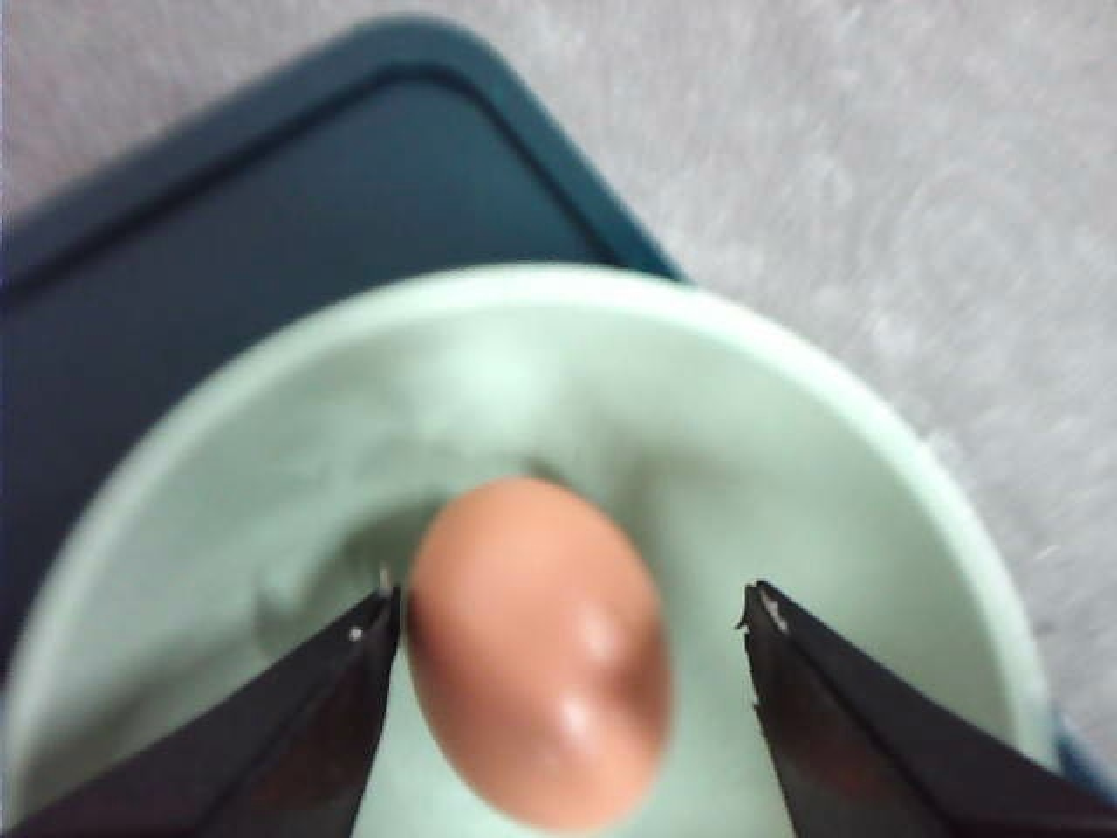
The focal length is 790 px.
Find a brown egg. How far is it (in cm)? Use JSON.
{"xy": [541, 645], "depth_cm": 11.2}
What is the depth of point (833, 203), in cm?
20.4
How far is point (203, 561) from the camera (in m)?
0.117
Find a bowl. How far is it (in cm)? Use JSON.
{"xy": [786, 454], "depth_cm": 13.1}
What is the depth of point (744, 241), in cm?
19.7
